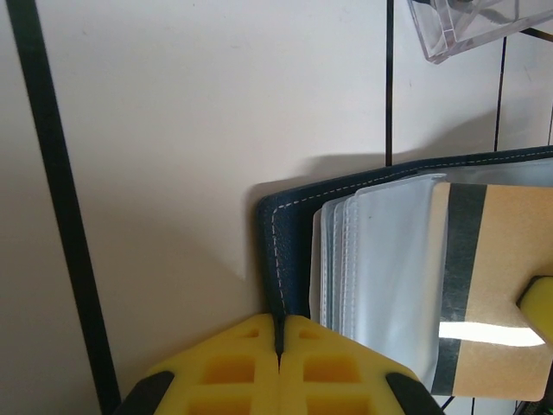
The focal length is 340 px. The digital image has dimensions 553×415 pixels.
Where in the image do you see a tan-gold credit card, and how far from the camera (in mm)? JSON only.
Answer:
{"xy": [497, 277], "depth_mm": 124}

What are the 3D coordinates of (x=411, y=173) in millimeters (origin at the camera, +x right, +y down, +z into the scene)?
(48, -13, 120)

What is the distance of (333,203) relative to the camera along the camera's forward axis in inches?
3.51

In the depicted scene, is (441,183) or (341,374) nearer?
(341,374)

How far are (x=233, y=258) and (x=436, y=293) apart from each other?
0.272ft

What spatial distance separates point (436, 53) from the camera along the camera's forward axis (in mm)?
128

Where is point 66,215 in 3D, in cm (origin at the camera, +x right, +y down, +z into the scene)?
(-3.7, 0.1, 6.1)

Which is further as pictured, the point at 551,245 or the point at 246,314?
the point at 551,245

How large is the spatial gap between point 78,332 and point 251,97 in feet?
0.203

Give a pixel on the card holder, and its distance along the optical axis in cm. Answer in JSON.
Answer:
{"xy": [289, 252], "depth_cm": 9.0}

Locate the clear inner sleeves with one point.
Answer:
(380, 277)

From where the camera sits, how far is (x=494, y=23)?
0.154 metres

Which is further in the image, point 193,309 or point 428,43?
point 428,43

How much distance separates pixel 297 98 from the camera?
0.090m

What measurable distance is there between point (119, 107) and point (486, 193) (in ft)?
0.371

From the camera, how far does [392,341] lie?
0.372 ft

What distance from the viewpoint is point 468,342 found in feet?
0.430

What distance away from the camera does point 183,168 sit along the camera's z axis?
73mm

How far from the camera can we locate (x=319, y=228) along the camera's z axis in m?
0.090

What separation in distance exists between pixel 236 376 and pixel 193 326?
16 millimetres
